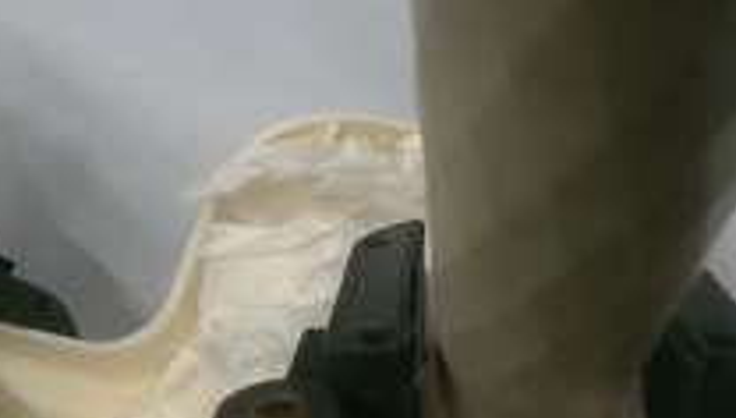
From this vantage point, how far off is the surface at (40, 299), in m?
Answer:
Close to 0.188 m.
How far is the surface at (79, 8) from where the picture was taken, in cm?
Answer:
Around 28.7 cm.
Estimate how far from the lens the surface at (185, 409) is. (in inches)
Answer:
Looks like 7.2 in.
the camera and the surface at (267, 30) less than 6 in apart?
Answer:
No
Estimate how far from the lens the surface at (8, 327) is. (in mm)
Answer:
Estimated at 182 mm.
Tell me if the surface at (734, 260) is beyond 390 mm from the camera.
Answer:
No
